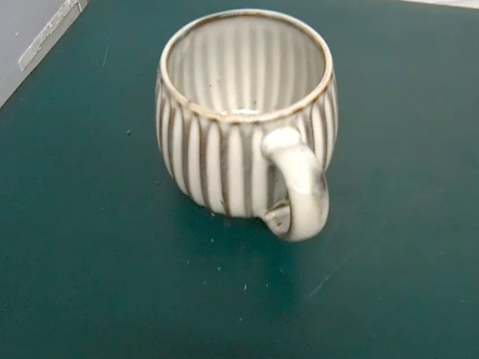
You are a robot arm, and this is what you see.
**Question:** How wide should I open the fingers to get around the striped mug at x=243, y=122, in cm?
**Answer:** ~8.9 cm

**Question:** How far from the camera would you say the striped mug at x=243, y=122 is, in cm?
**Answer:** ~16.6 cm

